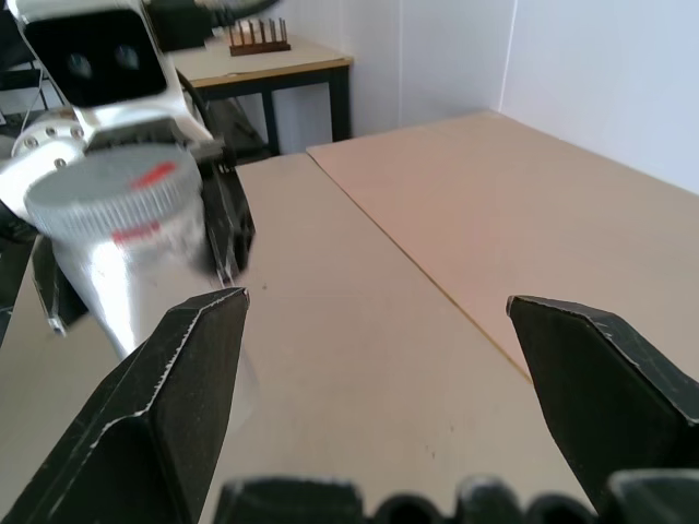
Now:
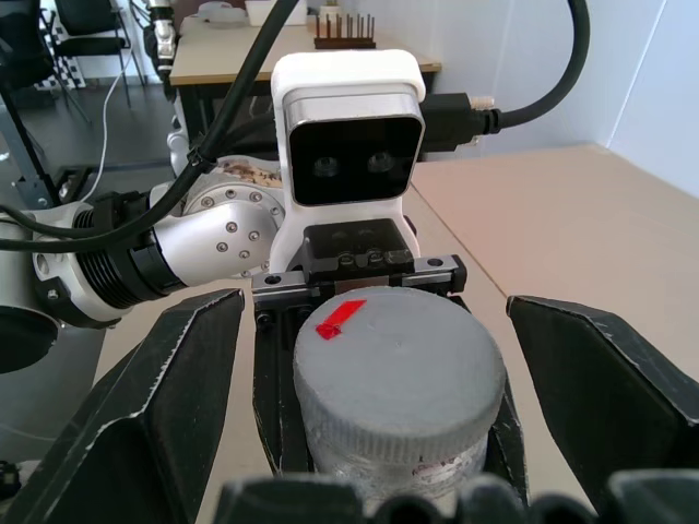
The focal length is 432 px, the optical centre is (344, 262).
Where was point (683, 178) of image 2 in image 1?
[563, 128]
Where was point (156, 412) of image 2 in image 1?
on the gripper
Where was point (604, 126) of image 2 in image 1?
[495, 92]
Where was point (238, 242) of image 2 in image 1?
hidden
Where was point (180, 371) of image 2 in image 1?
on the gripper
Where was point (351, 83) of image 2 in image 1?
out of view
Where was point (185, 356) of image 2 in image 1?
on the gripper
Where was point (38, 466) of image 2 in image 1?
on the gripper
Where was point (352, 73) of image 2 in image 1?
out of view
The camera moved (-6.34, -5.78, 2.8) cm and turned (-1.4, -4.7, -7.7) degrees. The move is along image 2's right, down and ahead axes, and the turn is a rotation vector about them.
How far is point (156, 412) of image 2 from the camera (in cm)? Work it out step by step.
Same point in image 1: it moves with the camera, so can't triangulate
Depth ~ 6.0 cm
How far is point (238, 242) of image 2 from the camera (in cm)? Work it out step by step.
Same point in image 1: hidden, so can't triangulate
Depth ~ 21.4 cm
